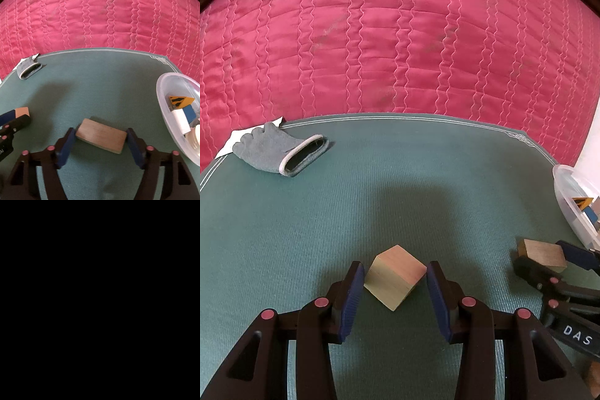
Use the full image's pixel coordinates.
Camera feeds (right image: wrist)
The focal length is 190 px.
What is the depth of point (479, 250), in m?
0.156
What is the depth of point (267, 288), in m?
0.114
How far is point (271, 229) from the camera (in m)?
0.151
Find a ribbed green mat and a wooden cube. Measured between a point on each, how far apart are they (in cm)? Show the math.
Ribbed green mat: pixel (396, 169), depth ≈ 22.4 cm
Wooden cube: pixel (396, 277), depth ≈ 11.1 cm
Gap across the image ≈ 9.3 cm
Depth gap = 22.4 − 11.1 = 11.3 cm
Distance = √(gap across the image² + depth gap²) = √(9.3² + 11.3²) = 14.6 cm
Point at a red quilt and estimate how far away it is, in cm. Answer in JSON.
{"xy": [396, 62], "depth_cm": 29.6}
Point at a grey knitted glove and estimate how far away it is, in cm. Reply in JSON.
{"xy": [273, 148], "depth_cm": 21.6}
